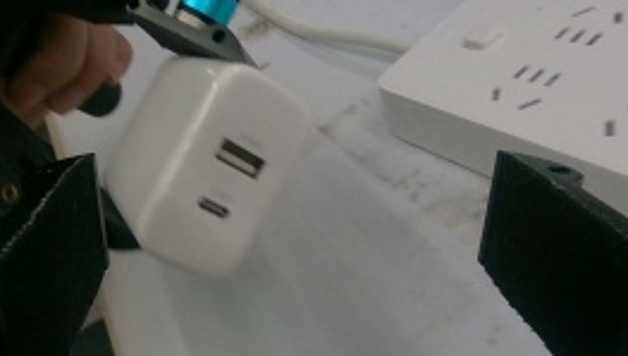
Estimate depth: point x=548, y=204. 9.6cm
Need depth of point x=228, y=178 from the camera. 13.4cm
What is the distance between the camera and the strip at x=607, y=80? 19.7cm
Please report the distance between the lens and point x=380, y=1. 35.4cm
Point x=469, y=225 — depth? 20.9cm
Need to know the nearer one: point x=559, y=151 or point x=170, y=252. Point x=170, y=252
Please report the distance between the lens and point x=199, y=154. 13.0cm
